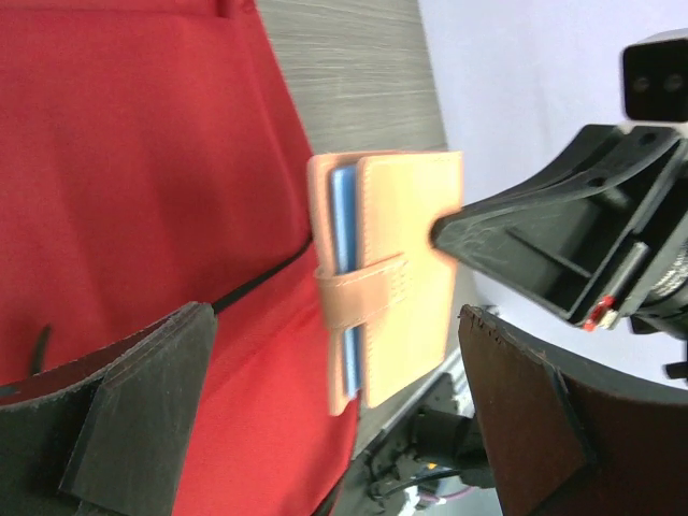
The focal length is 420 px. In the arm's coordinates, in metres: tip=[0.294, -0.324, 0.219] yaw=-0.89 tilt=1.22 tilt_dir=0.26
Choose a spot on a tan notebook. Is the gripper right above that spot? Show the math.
Tan notebook: pixel (398, 295)
Going straight down, the gripper lands at: (322, 312)
Error right in the picture ~ 0.035 m
Error up in the picture ~ 0.008 m
Picture right, in the arm's axes = (cos(yaw), sin(yaw)) = (cos(-0.89), sin(-0.89)) = (0.629, -0.777)
Picture up, in the arm's axes = (-sin(yaw), cos(yaw)) = (0.777, 0.629)
Move = error right * picture right + error up * picture up = 0.035 * (0.629, -0.777) + 0.008 * (0.777, 0.629) = (0.028, -0.022) m
Goal = tip + move = (0.294, -0.324) + (0.028, -0.022) = (0.322, -0.346) m
Length of the move = sqrt(0.028**2 + (-0.022)**2) = 0.036 m
Lined up (within 0.02 m)? 0.036 >= 0.02, so no
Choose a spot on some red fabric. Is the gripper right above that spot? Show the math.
Red fabric: pixel (156, 151)
Going straight down, the gripper lands at: (322, 312)
Error right in the picture ~ -0.023 m
Error up in the picture ~ 0.083 m
Picture right, in the arm's axes = (cos(yaw), sin(yaw)) = (cos(-0.89), sin(-0.89)) = (0.629, -0.777)
Picture up, in the arm's axes = (-sin(yaw), cos(yaw)) = (0.777, 0.629)
Move = error right * picture right + error up * picture up = -0.023 * (0.629, -0.777) + 0.083 * (0.777, 0.629) = (0.050, 0.070) m
Goal = tip + move = (0.294, -0.324) + (0.050, 0.070) = (0.344, -0.254) m
Length of the move = sqrt(0.050**2 + 0.070**2) = 0.086 m
Lined up (within 0.02 m)? 0.086 >= 0.02, so no
